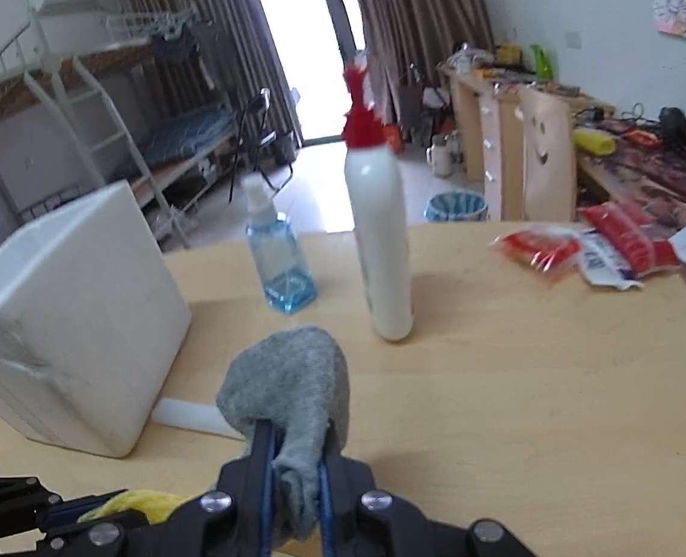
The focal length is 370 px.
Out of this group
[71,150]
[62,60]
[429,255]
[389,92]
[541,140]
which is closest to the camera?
[429,255]

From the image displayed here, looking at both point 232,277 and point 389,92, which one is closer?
point 232,277

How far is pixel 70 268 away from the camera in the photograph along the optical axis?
0.641 feet

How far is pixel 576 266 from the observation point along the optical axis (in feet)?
1.053

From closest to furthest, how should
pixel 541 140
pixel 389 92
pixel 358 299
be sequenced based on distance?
pixel 358 299, pixel 541 140, pixel 389 92

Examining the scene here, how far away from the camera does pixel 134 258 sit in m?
0.266

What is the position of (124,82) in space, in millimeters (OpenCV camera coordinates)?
(-2069, -2099, 2854)

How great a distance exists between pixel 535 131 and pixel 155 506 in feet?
3.217

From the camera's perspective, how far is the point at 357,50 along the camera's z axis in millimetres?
3006

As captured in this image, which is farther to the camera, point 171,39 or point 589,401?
point 171,39

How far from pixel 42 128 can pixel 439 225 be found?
3085mm

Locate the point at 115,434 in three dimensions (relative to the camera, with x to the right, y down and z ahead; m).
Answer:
(-0.164, 0.110, 0.212)

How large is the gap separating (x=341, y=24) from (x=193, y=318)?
3501 mm

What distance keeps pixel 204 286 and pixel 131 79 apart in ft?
12.646

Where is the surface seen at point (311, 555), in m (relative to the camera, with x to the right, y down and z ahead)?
(-0.012, 0.146, 0.155)

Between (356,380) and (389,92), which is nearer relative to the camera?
(356,380)

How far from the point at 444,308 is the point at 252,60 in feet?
11.549

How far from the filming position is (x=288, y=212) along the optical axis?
2.351 meters

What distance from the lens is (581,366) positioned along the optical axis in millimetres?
230

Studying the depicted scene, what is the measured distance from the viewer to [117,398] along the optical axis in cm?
22.2

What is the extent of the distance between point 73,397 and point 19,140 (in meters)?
2.910

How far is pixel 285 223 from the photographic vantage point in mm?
303

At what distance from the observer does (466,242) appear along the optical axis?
381 mm
